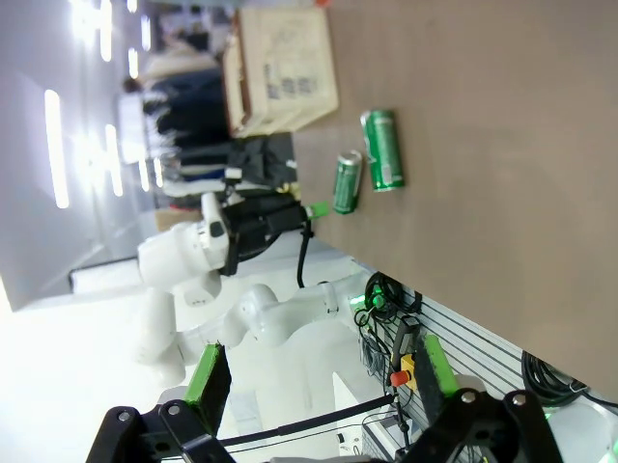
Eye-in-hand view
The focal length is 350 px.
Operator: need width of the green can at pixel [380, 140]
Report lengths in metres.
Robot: 0.052
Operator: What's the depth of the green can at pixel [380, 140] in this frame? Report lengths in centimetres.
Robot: 52.3
